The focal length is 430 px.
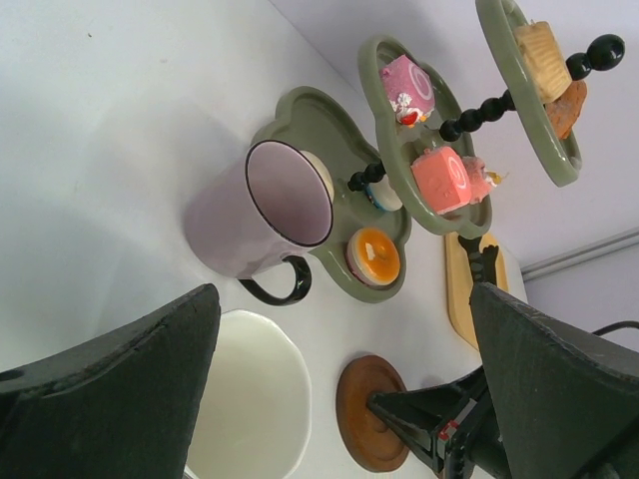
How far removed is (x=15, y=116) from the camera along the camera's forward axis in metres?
0.290

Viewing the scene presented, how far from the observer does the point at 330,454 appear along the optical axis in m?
0.368

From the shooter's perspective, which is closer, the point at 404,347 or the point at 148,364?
the point at 148,364

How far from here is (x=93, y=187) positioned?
310 mm

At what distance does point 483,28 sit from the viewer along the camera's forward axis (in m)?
0.328

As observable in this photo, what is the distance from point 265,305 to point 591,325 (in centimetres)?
80.2

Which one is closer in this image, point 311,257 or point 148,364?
point 148,364

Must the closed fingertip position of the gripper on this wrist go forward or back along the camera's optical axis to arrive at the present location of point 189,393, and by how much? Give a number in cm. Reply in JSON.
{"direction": "back", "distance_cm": 2.8}

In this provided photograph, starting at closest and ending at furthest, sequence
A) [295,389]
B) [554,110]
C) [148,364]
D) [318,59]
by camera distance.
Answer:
[148,364] → [295,389] → [554,110] → [318,59]

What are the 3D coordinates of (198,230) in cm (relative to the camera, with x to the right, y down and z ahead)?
(-9.4, -0.7, 34.1)

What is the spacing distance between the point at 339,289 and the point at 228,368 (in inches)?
9.56

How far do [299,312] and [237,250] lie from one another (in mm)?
114

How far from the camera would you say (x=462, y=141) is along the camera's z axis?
1.694 feet

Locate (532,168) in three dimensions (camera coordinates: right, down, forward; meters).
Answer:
(0.401, -0.134, 0.778)

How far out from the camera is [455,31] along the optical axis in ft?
1.967

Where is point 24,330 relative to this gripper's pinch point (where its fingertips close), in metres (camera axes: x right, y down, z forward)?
(-0.173, 0.033, 0.099)

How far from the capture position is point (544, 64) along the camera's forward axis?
0.329 metres

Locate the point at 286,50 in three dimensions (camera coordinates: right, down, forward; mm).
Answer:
(-44, -256, 583)

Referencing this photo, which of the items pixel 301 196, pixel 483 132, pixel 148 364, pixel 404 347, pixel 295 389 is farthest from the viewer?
pixel 483 132

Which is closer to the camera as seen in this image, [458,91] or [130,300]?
[130,300]

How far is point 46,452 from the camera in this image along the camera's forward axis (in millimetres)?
67

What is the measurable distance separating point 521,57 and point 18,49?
1.195 ft

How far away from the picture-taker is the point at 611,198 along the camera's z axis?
0.813 metres

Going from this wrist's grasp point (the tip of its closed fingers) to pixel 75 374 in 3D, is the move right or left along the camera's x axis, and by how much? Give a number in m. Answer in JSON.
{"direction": "left", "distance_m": 0.051}

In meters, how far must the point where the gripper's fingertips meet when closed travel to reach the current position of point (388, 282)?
0.342

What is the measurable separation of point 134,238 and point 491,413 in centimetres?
31.9

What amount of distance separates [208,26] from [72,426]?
0.488 metres
